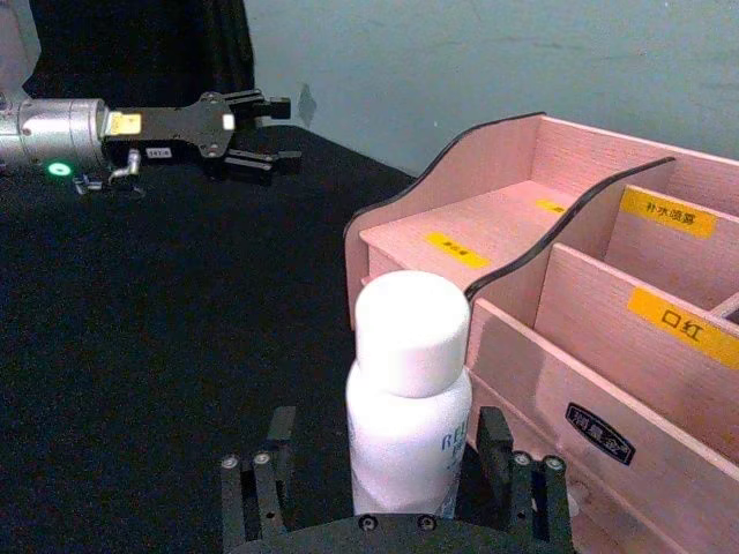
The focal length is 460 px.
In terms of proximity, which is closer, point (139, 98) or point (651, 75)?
point (651, 75)

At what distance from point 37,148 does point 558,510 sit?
39.2 cm

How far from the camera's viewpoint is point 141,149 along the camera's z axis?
0.352 m

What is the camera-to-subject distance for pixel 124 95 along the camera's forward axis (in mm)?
829

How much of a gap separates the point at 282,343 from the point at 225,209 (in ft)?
0.879

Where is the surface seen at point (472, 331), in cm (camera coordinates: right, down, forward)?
(5.6, 2.9, 24.1)

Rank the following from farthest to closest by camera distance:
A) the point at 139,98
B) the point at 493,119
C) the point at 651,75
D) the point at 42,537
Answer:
the point at 139,98
the point at 493,119
the point at 651,75
the point at 42,537

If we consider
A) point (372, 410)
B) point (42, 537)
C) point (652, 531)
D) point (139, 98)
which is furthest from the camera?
point (139, 98)

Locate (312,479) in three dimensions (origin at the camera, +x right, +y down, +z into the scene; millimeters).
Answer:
(-30, 111, 249)

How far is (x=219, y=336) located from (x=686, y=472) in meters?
0.299

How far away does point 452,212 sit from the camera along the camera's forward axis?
337mm

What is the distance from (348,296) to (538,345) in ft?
0.533

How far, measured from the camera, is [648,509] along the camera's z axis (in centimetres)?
17.9

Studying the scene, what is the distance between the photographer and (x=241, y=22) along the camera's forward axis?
0.896 m

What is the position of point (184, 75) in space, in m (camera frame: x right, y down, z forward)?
(-0.359, -0.397, 0.886)

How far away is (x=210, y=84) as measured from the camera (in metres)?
0.925

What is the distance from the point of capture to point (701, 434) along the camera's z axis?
211mm

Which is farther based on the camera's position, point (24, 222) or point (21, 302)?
point (24, 222)

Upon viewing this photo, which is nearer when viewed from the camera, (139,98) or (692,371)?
(692,371)

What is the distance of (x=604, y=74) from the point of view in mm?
387

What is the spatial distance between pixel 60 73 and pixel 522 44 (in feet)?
2.450

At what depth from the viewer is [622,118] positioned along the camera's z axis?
388 millimetres

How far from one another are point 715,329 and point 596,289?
2.14 inches
